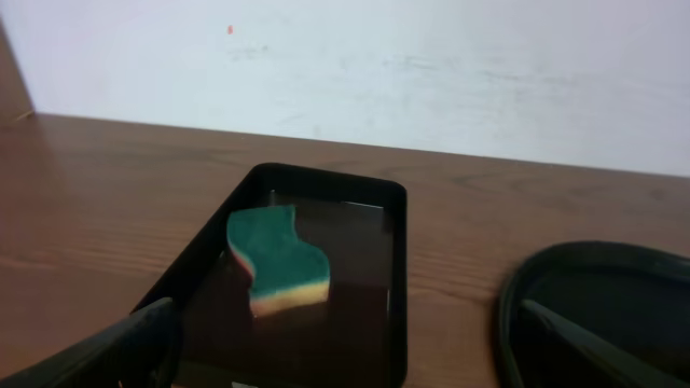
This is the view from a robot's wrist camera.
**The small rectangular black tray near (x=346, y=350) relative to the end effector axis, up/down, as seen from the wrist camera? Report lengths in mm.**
153 down

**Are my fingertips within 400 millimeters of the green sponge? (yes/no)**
yes

